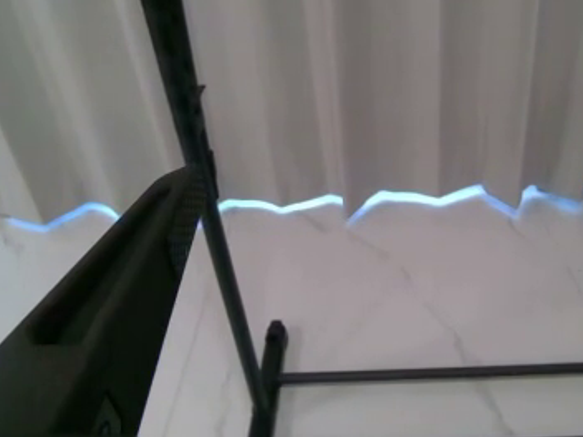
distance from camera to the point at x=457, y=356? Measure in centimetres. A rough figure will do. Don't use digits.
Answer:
one hundred one centimetres
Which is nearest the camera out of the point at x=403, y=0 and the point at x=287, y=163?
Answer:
the point at x=403, y=0
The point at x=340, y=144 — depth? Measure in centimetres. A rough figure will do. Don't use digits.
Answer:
one hundred thirty-one centimetres
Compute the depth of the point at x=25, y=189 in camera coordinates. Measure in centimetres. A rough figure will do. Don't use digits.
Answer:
one hundred forty-seven centimetres
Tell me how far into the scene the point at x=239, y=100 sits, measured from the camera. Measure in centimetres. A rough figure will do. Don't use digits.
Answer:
one hundred thirty-three centimetres
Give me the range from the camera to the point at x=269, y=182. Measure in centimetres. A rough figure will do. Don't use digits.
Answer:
one hundred forty-five centimetres
